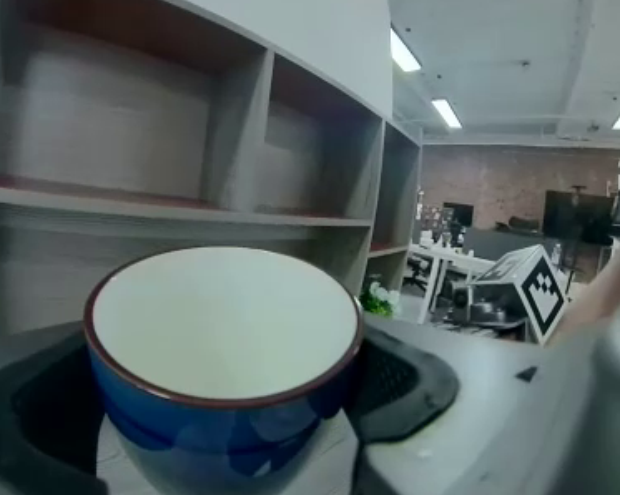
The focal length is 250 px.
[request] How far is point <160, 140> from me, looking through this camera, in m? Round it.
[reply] It's 0.28 metres away.
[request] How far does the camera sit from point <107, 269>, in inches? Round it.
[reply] It's 11 inches away.
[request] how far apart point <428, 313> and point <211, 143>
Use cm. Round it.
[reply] Best guess: 317 centimetres.
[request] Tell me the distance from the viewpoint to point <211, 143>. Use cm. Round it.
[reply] Approximately 33 centimetres.
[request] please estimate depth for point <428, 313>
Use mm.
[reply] It's roughly 2969 millimetres from the lens.
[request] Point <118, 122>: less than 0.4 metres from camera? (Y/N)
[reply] Y
